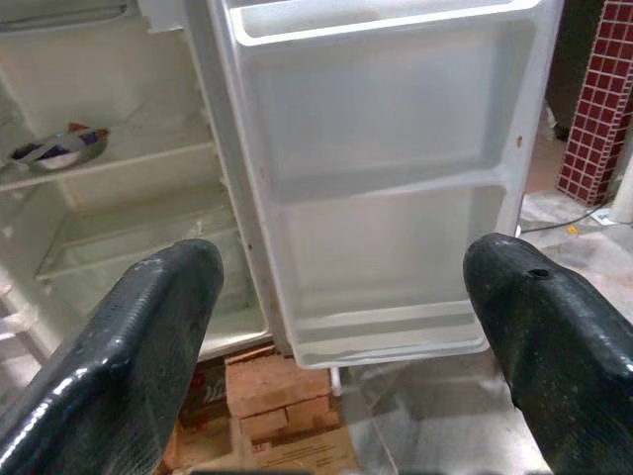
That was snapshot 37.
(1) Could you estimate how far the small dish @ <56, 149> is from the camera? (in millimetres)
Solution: 690 mm
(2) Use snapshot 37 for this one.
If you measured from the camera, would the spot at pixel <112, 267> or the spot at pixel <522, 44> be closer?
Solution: the spot at pixel <522, 44>
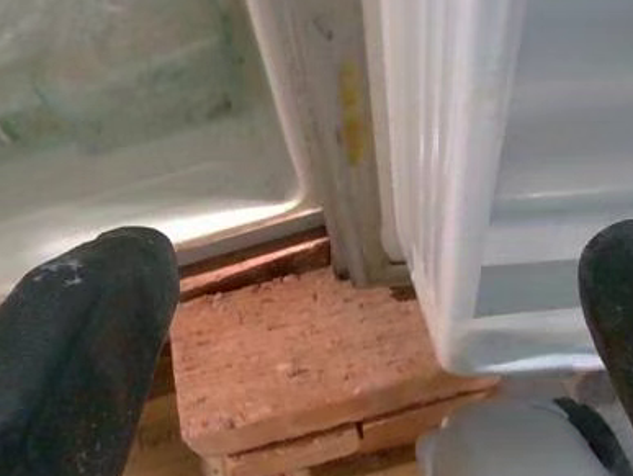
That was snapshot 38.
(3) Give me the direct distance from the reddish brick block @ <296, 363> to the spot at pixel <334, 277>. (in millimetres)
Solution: 60 mm
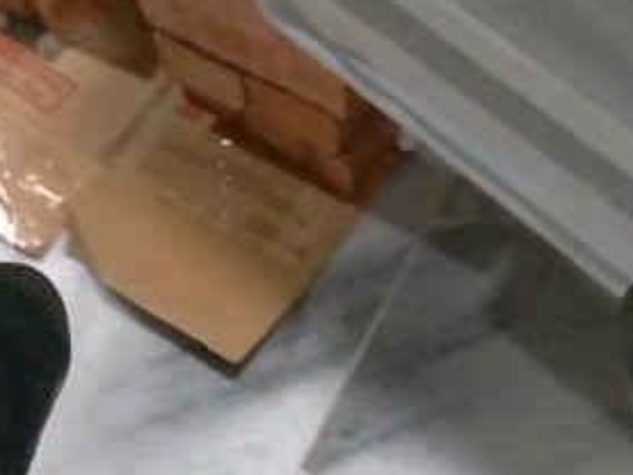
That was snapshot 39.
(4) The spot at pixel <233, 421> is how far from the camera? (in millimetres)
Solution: 793 mm
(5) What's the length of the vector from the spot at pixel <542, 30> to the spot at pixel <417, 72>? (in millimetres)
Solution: 72 mm
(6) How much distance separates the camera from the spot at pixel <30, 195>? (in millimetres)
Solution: 889 mm
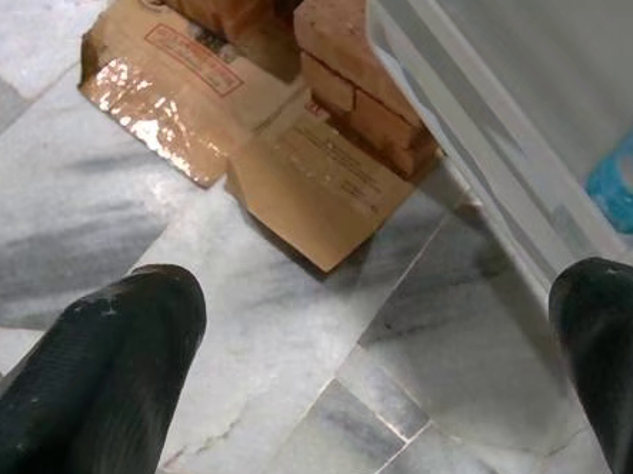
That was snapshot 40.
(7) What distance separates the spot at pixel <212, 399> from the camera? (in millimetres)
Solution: 742 mm
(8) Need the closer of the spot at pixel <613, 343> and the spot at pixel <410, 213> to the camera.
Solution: the spot at pixel <613, 343>
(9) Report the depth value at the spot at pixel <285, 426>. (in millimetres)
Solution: 724 mm
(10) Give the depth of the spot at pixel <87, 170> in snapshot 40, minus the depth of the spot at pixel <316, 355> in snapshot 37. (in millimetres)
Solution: 148 mm
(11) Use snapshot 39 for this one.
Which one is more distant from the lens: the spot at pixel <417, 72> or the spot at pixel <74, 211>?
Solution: the spot at pixel <74, 211>
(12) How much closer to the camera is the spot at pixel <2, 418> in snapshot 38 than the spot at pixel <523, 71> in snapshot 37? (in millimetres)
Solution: 404 mm
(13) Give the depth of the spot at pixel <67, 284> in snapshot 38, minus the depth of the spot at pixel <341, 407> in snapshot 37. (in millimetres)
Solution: -880 mm
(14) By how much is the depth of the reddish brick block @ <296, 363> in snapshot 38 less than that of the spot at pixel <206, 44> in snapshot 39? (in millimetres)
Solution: 385 mm
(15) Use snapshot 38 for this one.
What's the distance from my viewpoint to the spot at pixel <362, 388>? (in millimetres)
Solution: 386 mm
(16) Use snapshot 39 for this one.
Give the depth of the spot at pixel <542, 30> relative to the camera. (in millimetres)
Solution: 484 mm
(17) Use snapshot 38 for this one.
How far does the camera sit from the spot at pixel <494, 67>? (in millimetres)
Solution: 141 mm
